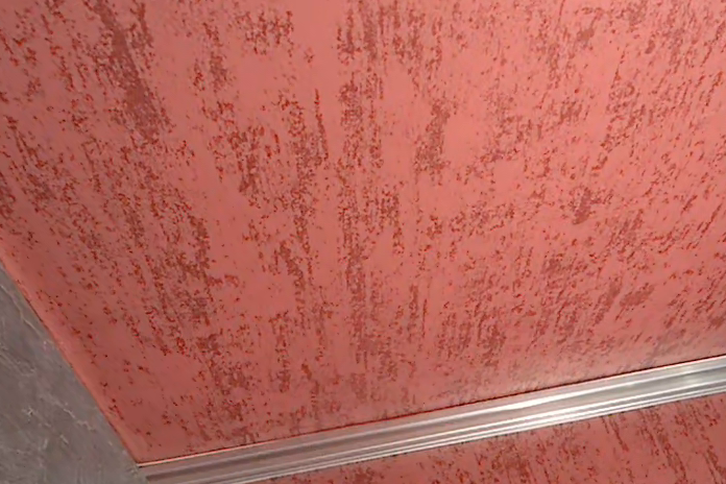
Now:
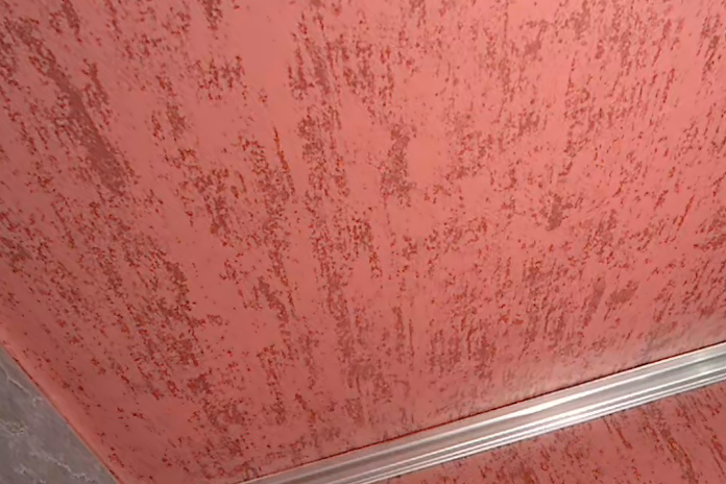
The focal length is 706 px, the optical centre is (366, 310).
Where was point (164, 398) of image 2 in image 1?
[171, 355]
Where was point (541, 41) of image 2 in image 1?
[594, 29]
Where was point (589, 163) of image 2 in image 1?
[624, 159]
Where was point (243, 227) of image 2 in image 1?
[272, 189]
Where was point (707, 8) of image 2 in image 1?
out of view
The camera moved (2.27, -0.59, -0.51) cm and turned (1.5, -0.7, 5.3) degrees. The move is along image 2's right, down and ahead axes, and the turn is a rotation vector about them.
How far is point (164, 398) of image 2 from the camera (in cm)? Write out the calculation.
In image 1: (171, 355)
Lens distortion: small
With the camera's turn undone = (171, 355) rotated by (-1.5, 0.7, -5.3) degrees = (186, 391)
Shift in x = 186 - 164 = 22 px
Pixels from centre = 186 - 366 = -180 px
Depth = (focal length * move right - pixels from centre * move ahead) / shift = (706 * 2.27 - (-180) * (-0.51)) / 22 = (1602.62 - 91.8) / 22 = 1510.82 / 22 = 68.7 cm
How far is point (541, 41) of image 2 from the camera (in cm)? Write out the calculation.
In image 1: (594, 29)
Lens distortion: small, but non-square pixels can throw off triangulation
Depth: about 46.8 cm
